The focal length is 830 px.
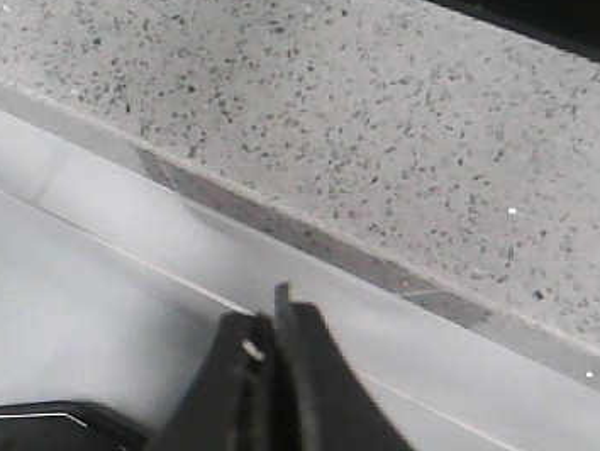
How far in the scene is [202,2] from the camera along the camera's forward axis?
0.281 m

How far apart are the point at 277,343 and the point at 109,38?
0.663ft

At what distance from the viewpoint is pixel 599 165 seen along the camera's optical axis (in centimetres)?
25.4

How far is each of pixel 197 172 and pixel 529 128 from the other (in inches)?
4.09

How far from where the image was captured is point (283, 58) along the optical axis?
27.2 cm

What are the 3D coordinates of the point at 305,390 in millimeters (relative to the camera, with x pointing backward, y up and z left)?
(-92, -18, -1)

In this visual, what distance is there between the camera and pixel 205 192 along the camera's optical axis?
275 mm

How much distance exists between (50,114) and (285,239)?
9.2cm

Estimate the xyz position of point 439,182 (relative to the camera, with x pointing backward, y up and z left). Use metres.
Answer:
(-0.256, 0.013, -0.042)

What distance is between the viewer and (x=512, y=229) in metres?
0.249

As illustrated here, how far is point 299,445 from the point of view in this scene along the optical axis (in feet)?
0.280

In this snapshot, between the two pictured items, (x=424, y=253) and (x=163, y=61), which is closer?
(x=424, y=253)

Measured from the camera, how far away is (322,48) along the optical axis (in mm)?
272

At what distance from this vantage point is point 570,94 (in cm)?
26.2

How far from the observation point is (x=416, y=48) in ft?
0.887

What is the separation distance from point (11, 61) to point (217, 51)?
0.071 metres

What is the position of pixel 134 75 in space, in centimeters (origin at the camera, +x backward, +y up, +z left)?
(-27.4, 5.0, 5.5)

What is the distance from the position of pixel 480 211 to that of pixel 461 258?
0.016m

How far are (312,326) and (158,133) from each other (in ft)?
0.564

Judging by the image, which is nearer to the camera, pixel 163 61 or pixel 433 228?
pixel 433 228
